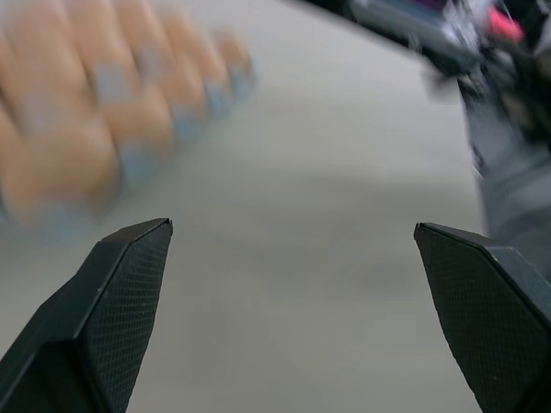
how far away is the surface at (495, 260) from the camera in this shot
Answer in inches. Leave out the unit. 2.7
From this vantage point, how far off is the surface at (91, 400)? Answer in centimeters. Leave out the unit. 6.1
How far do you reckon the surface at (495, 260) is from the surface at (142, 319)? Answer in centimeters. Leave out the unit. 7.3
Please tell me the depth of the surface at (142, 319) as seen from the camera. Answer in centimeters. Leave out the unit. 7.7
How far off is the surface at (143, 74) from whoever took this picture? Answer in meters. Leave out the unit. 0.220
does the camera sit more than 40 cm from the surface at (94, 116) no
